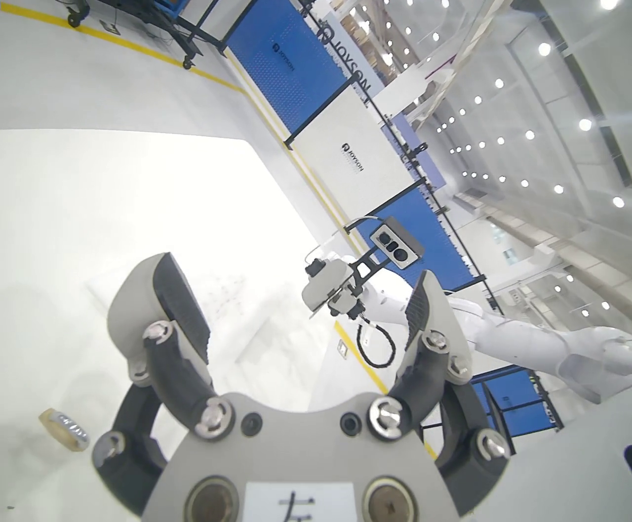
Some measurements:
Which sits closer to the camera, the spot at (480, 114) or the spot at (243, 27), in this frame? Use a full sentence. Answer: Of the spot at (243, 27) and the spot at (480, 114), the one nearer the lens is the spot at (243, 27).
Give the depth of the spot at (259, 31) relative to the camera. Use a full sentence. Answer: The camera sees the spot at (259, 31) at a depth of 9.2 ft.
distance from camera to the spot at (453, 254)? Use a full sentence. Answer: The camera is separated from the spot at (453, 254) by 11.0 ft.
If you measured straight from the spot at (259, 31) to the spot at (453, 254) with a ruler, what would you get? Use a full sentence. Answer: Going straight from the spot at (259, 31) to the spot at (453, 254) covers 12.9 ft.
What distance is the spot at (502, 159) from the camera at? Use a full sentence. Answer: The spot at (502, 159) lies at roughly 17.0 ft from the camera.
Which lies at the greater depth: the spot at (235, 106) or the spot at (534, 184)? Use a full sentence. Answer: When the spot at (235, 106) and the spot at (534, 184) are compared by camera distance, the farther is the spot at (534, 184).
